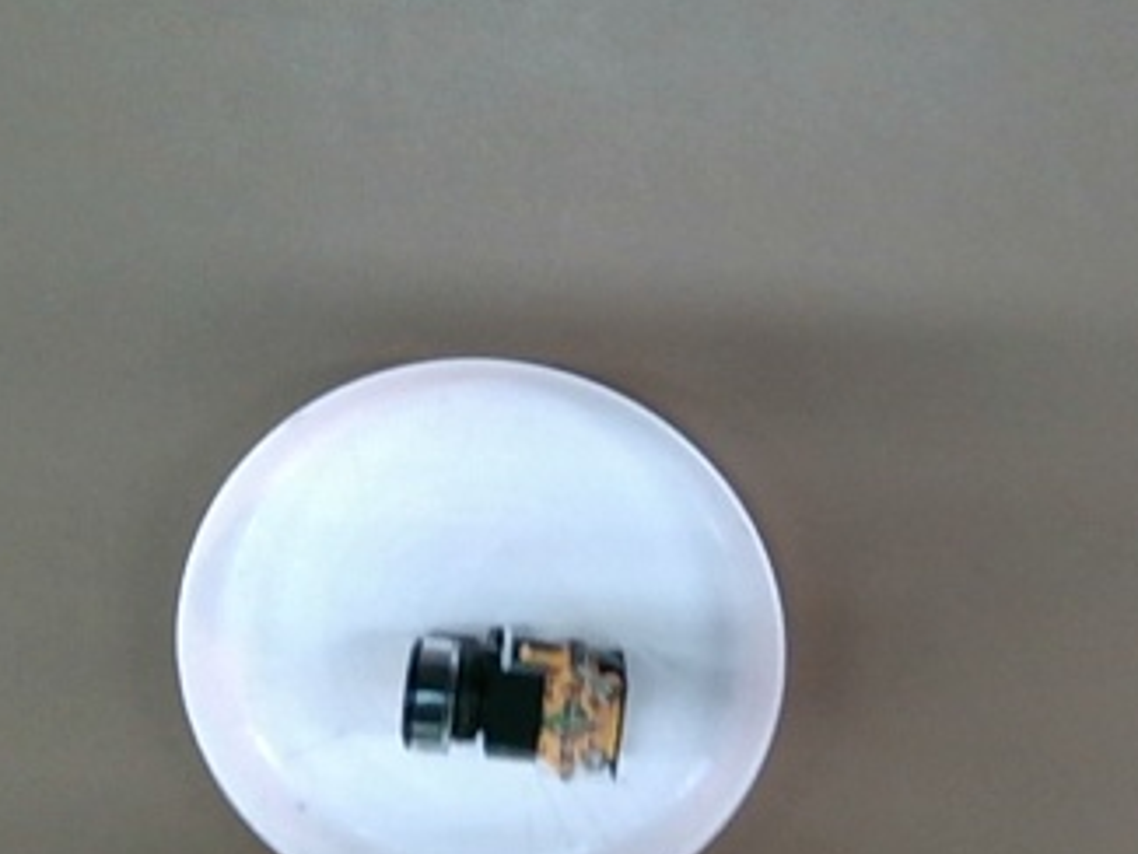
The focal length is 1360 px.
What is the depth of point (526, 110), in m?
0.385
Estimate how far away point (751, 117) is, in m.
0.385
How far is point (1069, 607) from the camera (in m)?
0.424
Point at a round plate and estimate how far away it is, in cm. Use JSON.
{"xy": [463, 495], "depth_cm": 41.3}
